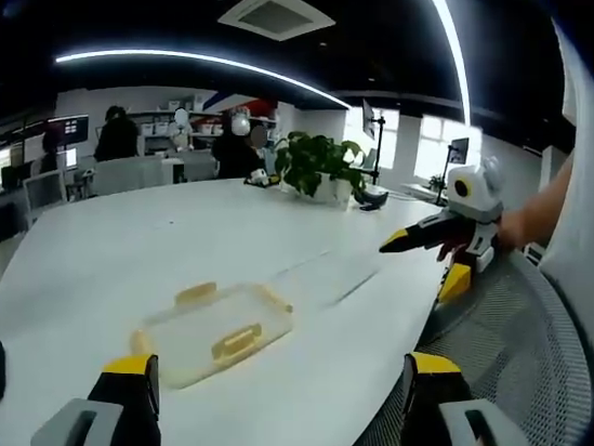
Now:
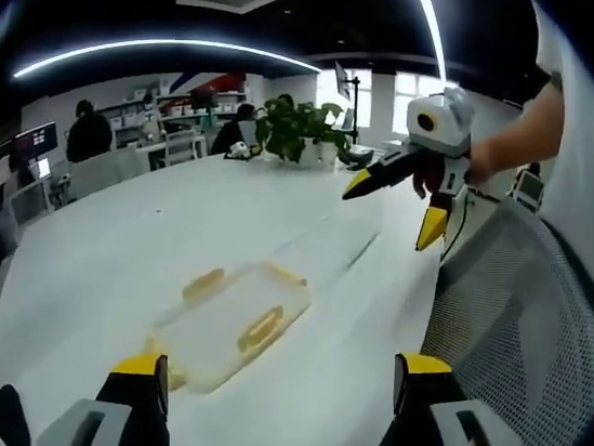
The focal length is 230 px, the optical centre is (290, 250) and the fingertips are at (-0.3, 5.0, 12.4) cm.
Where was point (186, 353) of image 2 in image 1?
[168, 351]
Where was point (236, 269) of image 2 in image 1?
[230, 286]
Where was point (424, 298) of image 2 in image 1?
[410, 339]
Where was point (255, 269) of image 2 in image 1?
[247, 289]
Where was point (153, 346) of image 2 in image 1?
[139, 340]
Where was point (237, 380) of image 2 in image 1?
[209, 383]
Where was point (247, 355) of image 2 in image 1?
[220, 363]
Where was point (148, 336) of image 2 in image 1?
[136, 329]
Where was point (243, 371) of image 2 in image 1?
[216, 377]
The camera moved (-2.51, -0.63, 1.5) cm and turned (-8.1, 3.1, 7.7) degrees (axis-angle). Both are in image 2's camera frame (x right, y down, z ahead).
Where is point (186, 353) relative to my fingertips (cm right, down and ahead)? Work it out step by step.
In image 1: (168, 351)
Lens distortion: too large to triangulate
Depth ≈ 19.7 cm
Right of the camera ≈ -10.4 cm
Down from the camera ≈ 10.3 cm
Offset = (right, down, depth) − fingertips = (-10.4, 10.3, 19.7) − (-0.3, 5.0, 12.4) = (-10.1, 5.3, 7.3) cm
Between the fingers? no
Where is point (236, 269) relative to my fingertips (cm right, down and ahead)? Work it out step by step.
In image 1: (230, 286)
Lens distortion: small
Corrected for the turn = (230, 286) rotated by (8.1, -3.1, -7.7) degrees = (221, 262)
Disparity in x = 221 − 236 = -15 px
Pixels from centre = 221 − 290 = -69 px
Depth = (focal length × move right − pixels from centre × move ahead) ÷ disparity = (230 × (-2.51) − (-69) × 1.5) ÷ (-15) = (-577.3 − (-103.5)) ÷ (-15) = -473.8 ÷ (-15) = 31.6 cm
Right of the camera = (x − centre x) × depth ÷ focal length = (236 − 290) × 31.6 ÷ 230 = -7.4 cm
Down from the camera = (y − centre y) × depth ÷ focal length = (269 − 250) × 31.6 ÷ 230 = 2.6 cm
Offset = (right, down, depth) − fingertips = (-7.4, 2.6, 31.6) − (-0.3, 5.0, 12.4) = (-7.1, -2.4, 19.2) cm
Between the fingers? no
